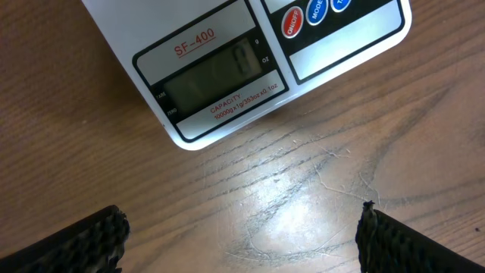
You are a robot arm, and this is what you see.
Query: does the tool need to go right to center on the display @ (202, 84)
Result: nope
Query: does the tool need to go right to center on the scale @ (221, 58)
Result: nope
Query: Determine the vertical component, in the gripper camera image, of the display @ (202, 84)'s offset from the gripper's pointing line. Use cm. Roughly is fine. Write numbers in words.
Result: four centimetres up
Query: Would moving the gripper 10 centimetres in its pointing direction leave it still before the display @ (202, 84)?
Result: nope
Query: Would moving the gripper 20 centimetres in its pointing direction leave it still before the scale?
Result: nope
